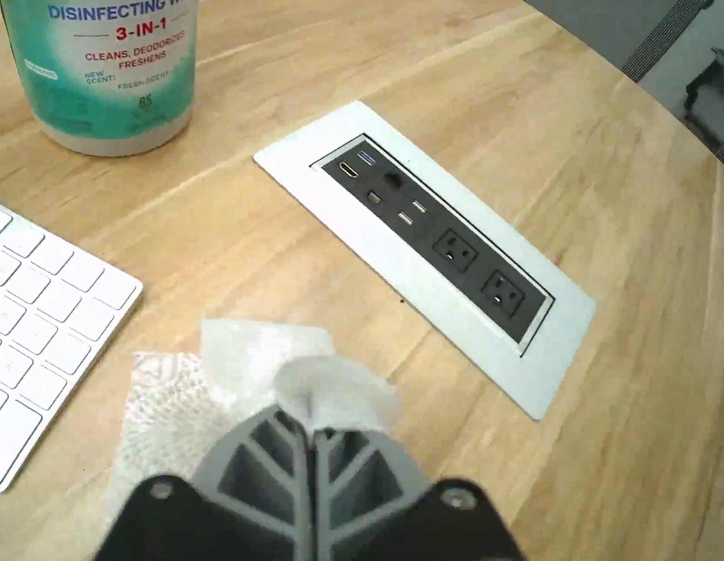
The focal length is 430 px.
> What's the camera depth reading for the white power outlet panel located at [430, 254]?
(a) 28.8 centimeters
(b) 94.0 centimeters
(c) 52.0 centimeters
a
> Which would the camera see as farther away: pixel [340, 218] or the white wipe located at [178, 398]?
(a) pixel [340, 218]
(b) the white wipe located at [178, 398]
a
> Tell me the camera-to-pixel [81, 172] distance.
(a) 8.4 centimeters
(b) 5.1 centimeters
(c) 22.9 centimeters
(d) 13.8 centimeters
c
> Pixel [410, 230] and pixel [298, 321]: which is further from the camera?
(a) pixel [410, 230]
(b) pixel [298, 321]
a
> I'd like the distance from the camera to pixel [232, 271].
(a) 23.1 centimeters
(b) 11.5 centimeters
a
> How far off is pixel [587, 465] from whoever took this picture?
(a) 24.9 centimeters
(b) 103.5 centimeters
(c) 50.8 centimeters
a
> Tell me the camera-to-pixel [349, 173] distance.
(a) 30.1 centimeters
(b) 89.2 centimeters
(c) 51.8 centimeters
a
